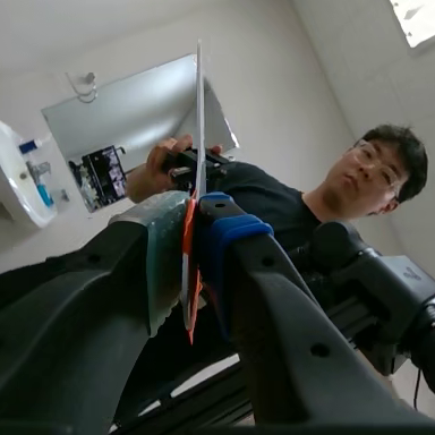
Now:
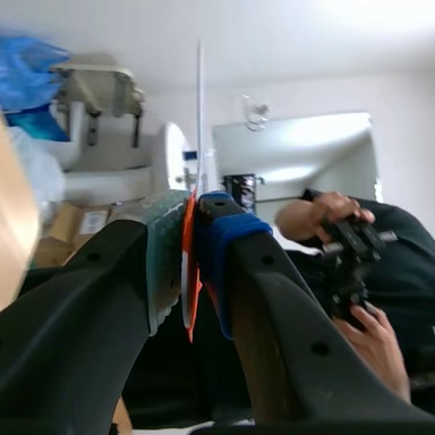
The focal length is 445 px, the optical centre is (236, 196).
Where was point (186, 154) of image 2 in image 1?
[22, 147]
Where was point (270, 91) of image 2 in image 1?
[90, 56]
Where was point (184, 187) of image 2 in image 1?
[32, 182]
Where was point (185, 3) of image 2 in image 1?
out of view
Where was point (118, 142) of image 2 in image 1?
out of view
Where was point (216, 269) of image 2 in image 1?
on the gripper
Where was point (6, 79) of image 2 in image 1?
out of view
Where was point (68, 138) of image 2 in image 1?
out of view
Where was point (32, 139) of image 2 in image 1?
out of view
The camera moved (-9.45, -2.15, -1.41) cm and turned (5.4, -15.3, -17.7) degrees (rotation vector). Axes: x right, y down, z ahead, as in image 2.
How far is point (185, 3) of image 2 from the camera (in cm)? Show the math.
In image 1: out of view, so can't triangulate
Depth by eye ≈ 163.0 cm
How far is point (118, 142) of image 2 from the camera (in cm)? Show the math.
In image 1: out of view, so can't triangulate
Depth by eye ≈ 245.3 cm
